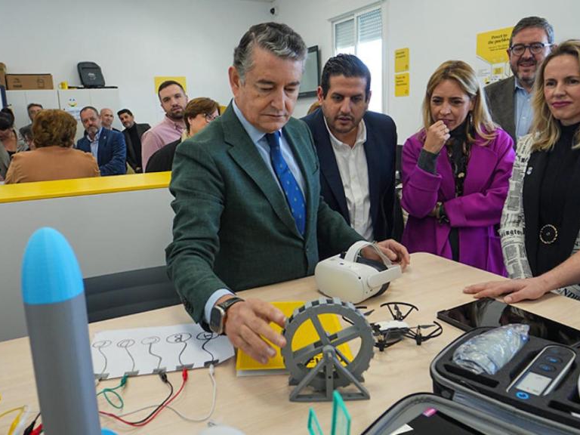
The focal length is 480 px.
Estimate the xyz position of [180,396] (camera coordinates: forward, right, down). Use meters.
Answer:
(0.88, -0.20, 0.33)

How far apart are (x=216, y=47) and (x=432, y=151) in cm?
719

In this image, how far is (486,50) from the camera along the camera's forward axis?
466cm

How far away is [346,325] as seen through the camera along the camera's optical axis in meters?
1.14

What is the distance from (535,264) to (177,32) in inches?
297

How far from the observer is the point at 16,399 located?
0.87 m

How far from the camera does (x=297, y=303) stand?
1.20 m

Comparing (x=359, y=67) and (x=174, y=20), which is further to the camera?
(x=174, y=20)

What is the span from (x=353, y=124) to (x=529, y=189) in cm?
68

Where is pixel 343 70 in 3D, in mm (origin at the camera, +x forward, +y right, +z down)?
(1878, 206, -572)

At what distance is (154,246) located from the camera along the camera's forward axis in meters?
2.17

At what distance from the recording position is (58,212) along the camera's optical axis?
6.34ft

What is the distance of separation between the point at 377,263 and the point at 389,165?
0.81m

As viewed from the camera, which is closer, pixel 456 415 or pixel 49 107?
pixel 456 415

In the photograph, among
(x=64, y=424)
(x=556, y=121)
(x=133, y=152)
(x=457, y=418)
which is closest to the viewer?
(x=64, y=424)

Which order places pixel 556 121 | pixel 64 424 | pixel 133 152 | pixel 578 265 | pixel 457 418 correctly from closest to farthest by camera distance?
pixel 64 424 < pixel 457 418 < pixel 578 265 < pixel 556 121 < pixel 133 152

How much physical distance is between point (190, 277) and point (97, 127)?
5.34 meters

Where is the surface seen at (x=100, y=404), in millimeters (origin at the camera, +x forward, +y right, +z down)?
(861, -346, 341)

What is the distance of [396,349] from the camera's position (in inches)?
40.8

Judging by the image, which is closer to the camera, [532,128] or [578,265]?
[578,265]

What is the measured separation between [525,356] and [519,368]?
0.14ft

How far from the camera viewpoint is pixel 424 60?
5.45 meters

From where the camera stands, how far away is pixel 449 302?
127 centimetres
